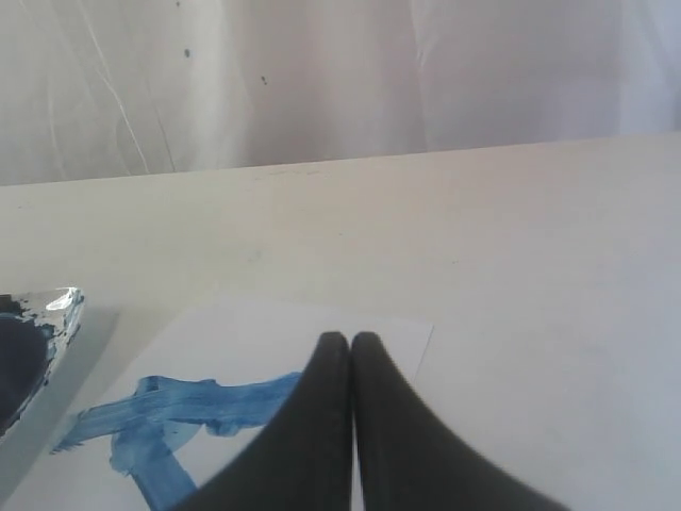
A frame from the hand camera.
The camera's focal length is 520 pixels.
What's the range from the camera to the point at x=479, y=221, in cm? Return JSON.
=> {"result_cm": 54}
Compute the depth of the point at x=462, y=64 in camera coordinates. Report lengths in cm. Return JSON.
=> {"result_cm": 68}
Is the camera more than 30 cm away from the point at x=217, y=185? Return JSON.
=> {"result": true}
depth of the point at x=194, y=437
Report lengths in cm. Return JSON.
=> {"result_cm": 35}
